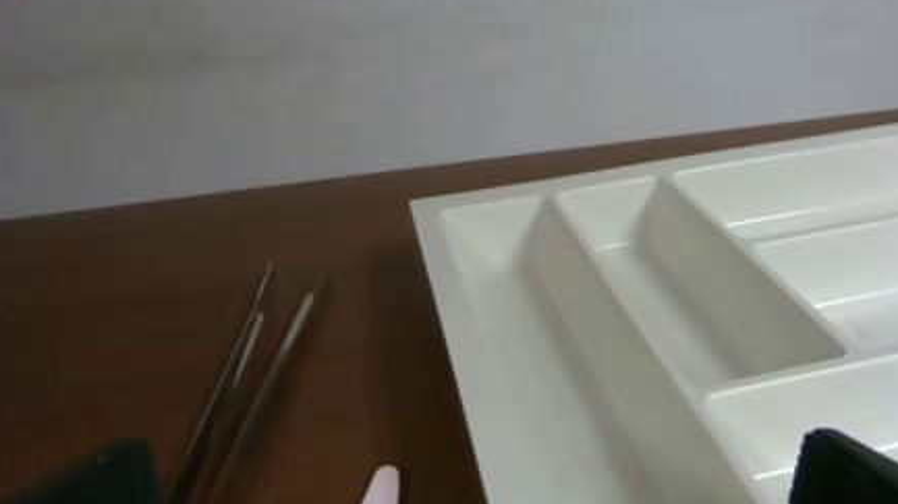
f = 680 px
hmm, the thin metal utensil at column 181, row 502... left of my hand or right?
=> Left, I think.
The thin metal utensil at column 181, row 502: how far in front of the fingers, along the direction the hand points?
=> That'd be 0.154 meters.
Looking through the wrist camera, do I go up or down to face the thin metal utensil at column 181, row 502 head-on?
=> Down, as the camera sees it.
